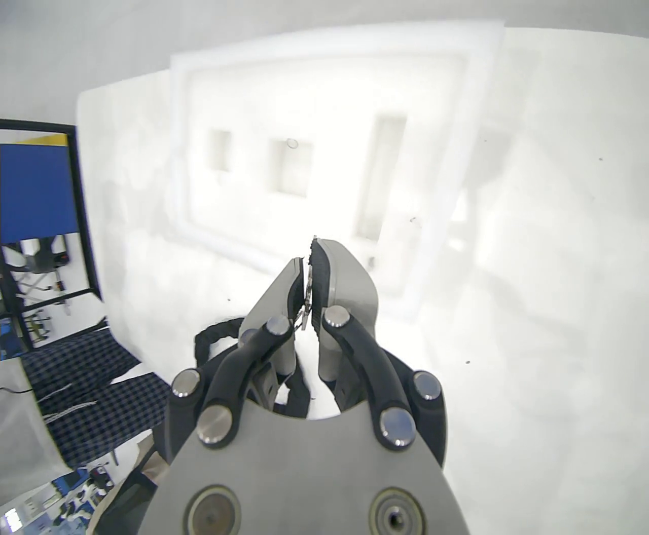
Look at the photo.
Q1. If I'm looking through this camera, how far away is the spot at (70, 402)? A rough figure will do.
A1. I'd say 0.67 meters.

Q2. If I'm looking through this camera, how far away is the spot at (443, 106)? A rough figure will do.
A2. I'd say 0.16 meters.

Q3. If I'm looking through this camera, how far away is the spot at (330, 137)? A rough figure will do.
A3. I'd say 0.20 meters.

